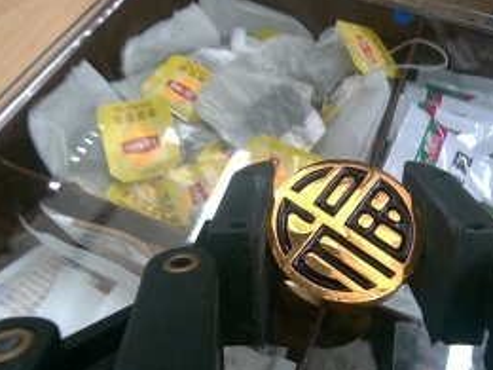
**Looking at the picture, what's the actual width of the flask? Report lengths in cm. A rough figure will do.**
I don't see the flask anywhere in the frame.

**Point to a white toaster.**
This image doesn't seem to have a white toaster in it.

